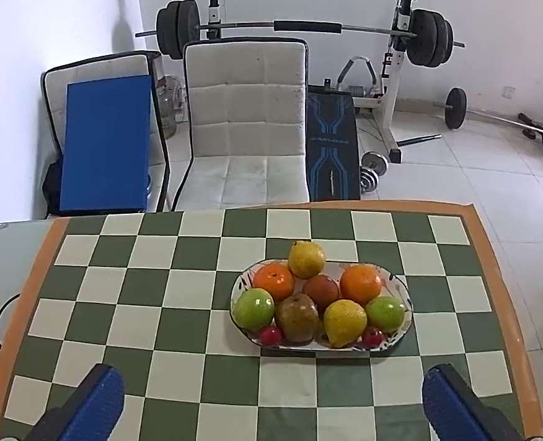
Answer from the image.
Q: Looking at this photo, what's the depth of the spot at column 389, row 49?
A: Somewhere near 1.93 m.
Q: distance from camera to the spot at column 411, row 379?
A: Around 0.49 m.
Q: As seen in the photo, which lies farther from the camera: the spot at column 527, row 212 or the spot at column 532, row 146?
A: The more distant is the spot at column 532, row 146.
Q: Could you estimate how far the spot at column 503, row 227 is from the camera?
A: 1.73 m from the camera.
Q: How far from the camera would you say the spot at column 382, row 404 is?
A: Around 0.47 m.
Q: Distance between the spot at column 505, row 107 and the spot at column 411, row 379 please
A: Estimated: 2.72 m.
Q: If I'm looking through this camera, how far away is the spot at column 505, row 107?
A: Around 2.41 m.
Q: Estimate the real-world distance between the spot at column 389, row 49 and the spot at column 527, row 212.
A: About 1.20 m, straight-line.
